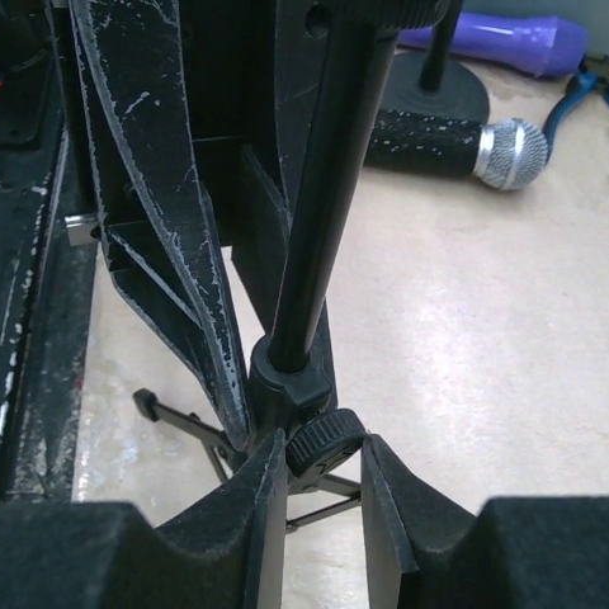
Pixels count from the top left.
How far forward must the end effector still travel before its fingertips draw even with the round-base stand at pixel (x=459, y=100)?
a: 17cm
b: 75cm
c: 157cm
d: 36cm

d: 36cm

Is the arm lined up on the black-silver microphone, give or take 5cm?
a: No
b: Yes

a: No

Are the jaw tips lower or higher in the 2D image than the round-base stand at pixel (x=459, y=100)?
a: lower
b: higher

a: lower

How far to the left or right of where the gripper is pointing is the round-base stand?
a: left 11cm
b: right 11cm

b: right 11cm

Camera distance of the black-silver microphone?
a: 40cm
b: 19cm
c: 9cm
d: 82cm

a: 40cm

